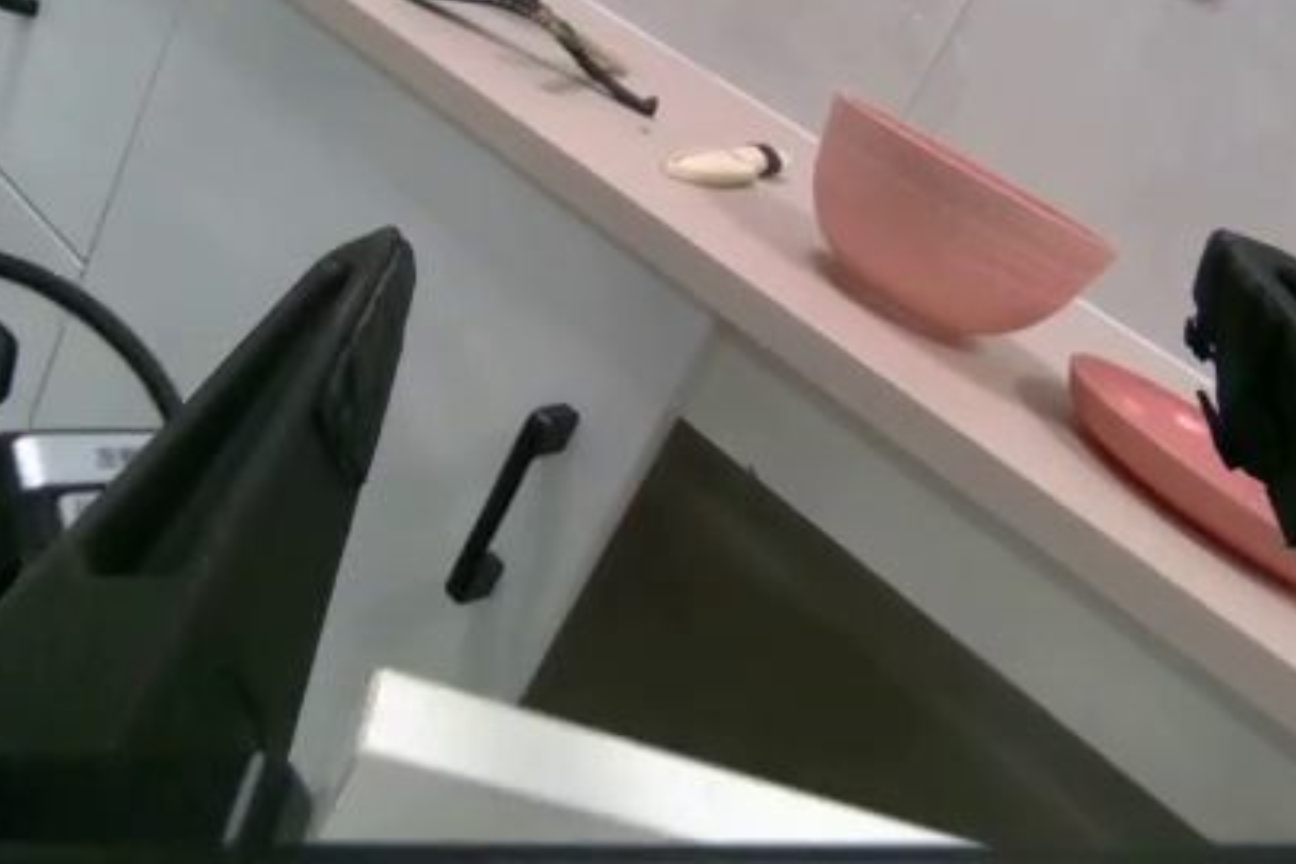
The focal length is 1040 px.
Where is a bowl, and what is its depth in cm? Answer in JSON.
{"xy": [961, 257], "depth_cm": 41.1}
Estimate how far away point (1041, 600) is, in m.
0.328
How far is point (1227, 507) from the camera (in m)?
0.358
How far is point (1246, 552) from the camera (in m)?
0.349
